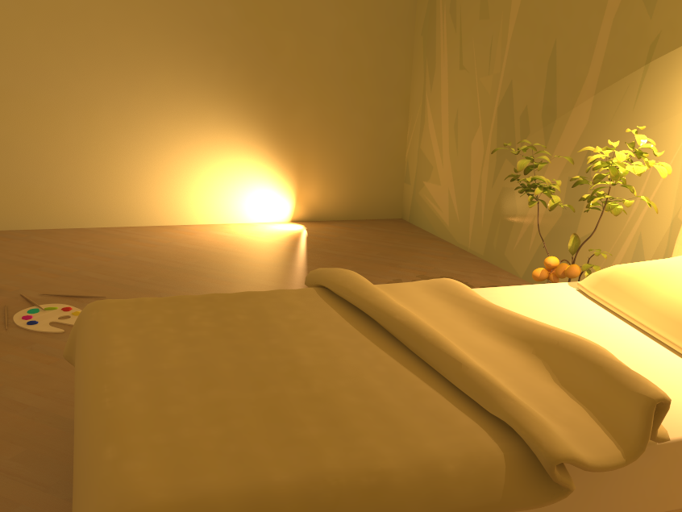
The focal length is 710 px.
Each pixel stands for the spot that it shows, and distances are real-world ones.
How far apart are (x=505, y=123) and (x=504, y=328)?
2.44 m

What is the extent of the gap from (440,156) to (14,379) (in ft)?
10.5

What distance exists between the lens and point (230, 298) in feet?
6.98

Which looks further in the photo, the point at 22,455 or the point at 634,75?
the point at 634,75

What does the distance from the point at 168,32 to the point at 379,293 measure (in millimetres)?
3210

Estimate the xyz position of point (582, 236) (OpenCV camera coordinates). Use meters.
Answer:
(1.19, -0.10, 3.54)

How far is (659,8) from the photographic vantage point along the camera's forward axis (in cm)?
302

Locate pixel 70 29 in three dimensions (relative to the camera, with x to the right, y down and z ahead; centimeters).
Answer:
(-167, -140, 438)

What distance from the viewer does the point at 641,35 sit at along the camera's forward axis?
123 inches

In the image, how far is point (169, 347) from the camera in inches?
68.8

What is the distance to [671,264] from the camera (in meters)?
2.29

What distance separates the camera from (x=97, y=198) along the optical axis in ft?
15.4

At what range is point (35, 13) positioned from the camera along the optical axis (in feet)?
14.1

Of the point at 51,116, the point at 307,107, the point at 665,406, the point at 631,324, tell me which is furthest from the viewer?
the point at 307,107

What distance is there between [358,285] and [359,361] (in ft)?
1.34

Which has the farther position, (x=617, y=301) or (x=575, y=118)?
(x=575, y=118)

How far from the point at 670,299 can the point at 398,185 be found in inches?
134

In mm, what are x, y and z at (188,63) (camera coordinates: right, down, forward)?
(-1002, -1264, 4667)

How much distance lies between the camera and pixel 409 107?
5.27 metres

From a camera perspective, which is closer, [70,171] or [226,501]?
[226,501]

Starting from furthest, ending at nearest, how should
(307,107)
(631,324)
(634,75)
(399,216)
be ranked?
(399,216), (307,107), (634,75), (631,324)

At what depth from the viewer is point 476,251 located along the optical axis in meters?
4.48

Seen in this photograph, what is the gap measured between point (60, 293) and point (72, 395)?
1144mm
